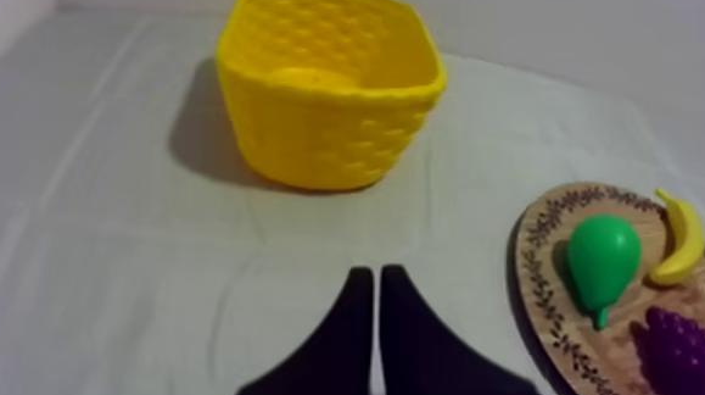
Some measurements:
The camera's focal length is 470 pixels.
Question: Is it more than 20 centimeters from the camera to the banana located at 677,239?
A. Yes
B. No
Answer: A

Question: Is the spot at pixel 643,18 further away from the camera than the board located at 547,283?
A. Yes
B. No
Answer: A

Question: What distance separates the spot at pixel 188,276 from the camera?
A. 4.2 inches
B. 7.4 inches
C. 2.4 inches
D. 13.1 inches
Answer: D

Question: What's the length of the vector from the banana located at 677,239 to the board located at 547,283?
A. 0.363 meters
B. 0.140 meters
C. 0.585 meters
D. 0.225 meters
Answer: D

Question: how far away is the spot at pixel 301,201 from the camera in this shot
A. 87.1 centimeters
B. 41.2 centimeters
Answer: B

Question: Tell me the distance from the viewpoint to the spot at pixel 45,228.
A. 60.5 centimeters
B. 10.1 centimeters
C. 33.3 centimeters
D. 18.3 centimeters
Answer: C

